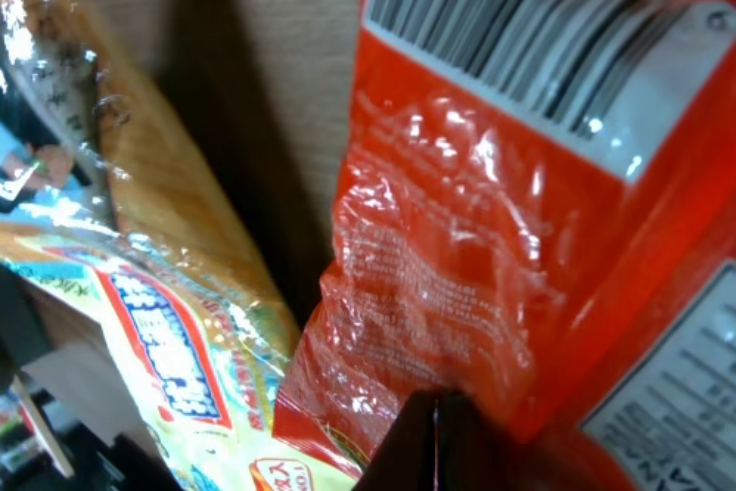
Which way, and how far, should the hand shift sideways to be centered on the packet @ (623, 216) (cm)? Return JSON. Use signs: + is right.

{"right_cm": 2.5}

